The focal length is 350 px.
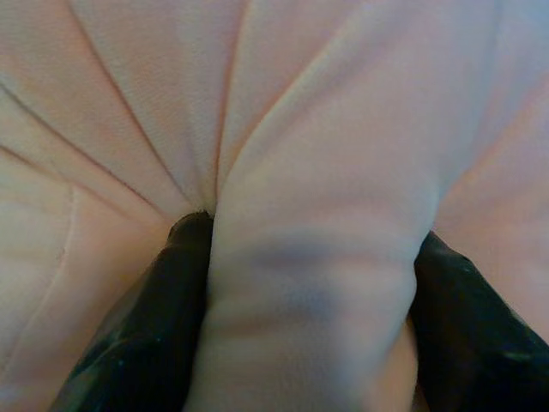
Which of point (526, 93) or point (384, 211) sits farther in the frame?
point (526, 93)

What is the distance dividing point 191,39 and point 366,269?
5.8 centimetres

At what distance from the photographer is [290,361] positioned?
0.195 feet

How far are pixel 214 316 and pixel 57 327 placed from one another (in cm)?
3.5

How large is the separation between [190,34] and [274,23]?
17mm

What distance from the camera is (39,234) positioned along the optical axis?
7.8 centimetres

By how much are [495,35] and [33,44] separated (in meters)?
0.102

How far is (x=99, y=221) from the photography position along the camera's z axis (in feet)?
0.277

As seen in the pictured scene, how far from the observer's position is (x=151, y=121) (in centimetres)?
8.1

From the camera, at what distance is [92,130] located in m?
0.081

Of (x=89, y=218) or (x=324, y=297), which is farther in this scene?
(x=89, y=218)

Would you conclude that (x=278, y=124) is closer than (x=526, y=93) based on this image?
Yes

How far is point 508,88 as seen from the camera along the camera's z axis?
0.089 metres

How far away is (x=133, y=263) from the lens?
8.7 cm

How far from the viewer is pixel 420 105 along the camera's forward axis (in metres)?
0.071

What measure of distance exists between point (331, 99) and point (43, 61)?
0.062 metres

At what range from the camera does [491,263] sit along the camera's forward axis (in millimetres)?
101

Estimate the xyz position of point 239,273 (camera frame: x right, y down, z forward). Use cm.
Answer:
(-0.7, 1.3, 6.8)

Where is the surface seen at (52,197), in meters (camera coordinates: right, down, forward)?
(-0.053, -0.002, 0.081)

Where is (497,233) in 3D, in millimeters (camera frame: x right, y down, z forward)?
(64, 7, 102)

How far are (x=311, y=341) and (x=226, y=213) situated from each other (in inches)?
1.21
